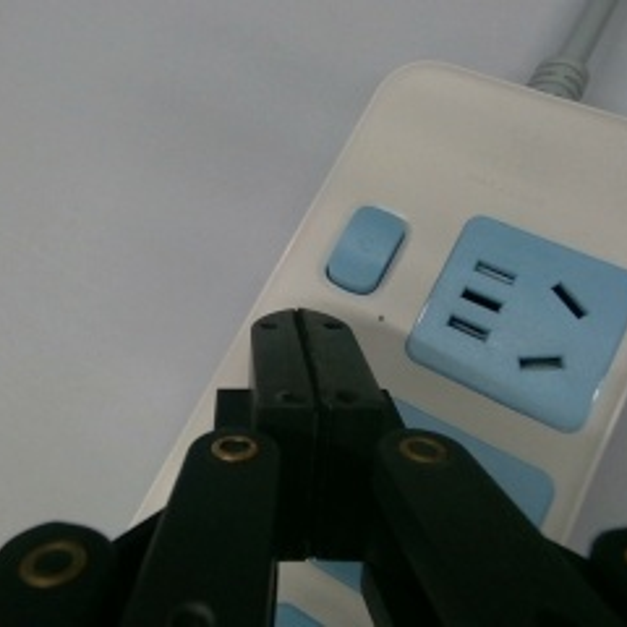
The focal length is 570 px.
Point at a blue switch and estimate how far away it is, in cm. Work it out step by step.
Position in the image: (364, 244)
Edge pixels: (345, 289), (384, 212)
Apparent size = √((384 - 345)² + (289 - 212)²) = 86 px
True size ≈ 1.8 cm
Depth = focal length × true size / apparent size = 570 × 1.8 / 86 = 11.9 cm
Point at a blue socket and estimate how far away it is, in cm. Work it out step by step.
Position in the image: (526, 320)
Edge pixels: (489, 396), (558, 243)
Apparent size = √((558 - 489)² + (396 - 243)²) = 168 px
True size ≈ 3.3 cm
Depth = focal length × true size / apparent size = 570 × 3.3 / 168 = 11.2 cm
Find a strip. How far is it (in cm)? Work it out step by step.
Position in the image: (521, 207)
Edge pixels: (273, 270), (617, 416)
Apparent size = √((617 - 273)² + (416 - 270)²) = 374 px
True size ≈ 6.9 cm
Depth = focal length × true size / apparent size = 570 × 6.9 / 374 = 10.5 cm
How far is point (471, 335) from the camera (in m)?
0.108
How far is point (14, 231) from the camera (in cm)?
17.0
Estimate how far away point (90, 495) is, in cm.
14.2
